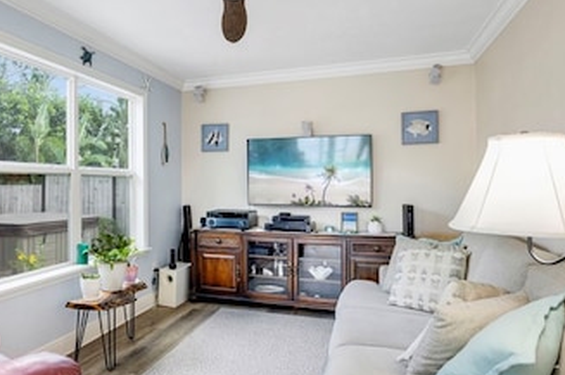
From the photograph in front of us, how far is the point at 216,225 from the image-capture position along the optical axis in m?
4.61

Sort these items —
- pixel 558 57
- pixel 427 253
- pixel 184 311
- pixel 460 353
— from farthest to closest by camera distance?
pixel 184 311
pixel 427 253
pixel 558 57
pixel 460 353

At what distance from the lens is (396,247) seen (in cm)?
368

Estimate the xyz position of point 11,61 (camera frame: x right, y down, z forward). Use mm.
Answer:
(-1921, -895, 2665)

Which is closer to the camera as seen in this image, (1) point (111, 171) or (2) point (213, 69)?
(1) point (111, 171)

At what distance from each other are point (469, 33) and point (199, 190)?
3049 millimetres

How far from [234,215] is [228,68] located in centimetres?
159

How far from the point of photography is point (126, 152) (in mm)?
4167

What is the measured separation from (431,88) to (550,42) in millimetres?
1874

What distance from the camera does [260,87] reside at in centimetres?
492

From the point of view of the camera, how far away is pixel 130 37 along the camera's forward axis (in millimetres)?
3422

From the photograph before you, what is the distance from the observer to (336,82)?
188 inches

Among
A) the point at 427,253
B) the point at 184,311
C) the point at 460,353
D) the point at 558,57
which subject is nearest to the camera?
the point at 460,353

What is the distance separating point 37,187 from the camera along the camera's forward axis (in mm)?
2965

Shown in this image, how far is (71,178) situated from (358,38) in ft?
8.98

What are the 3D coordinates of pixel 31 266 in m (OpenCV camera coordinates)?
(-1.90, 0.60, 2.90)

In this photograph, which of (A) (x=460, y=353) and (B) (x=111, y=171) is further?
(B) (x=111, y=171)

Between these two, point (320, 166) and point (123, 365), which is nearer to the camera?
point (123, 365)

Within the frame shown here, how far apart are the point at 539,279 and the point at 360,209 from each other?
2423 millimetres

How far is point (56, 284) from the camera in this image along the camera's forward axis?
9.60 feet

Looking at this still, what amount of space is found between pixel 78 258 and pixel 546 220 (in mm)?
3133

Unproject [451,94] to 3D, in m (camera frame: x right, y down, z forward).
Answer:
(1.55, -0.91, 4.60)

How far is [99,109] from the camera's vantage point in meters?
3.70
